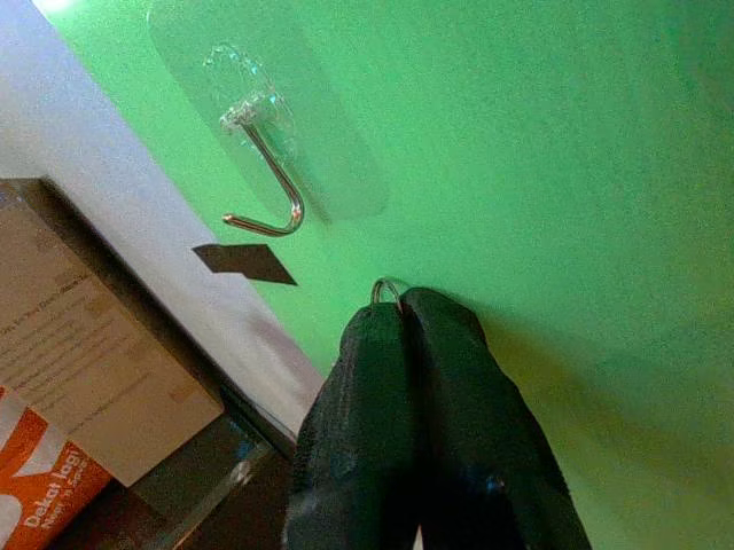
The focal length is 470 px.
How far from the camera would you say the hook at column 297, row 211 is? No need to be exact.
11 centimeters
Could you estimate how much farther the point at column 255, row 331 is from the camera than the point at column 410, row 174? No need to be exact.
19 centimeters
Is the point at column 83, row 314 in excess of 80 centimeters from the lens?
No
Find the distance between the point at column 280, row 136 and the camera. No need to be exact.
10 centimeters
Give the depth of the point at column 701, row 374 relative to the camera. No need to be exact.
7 centimeters
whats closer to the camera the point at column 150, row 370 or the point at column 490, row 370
The point at column 490, row 370
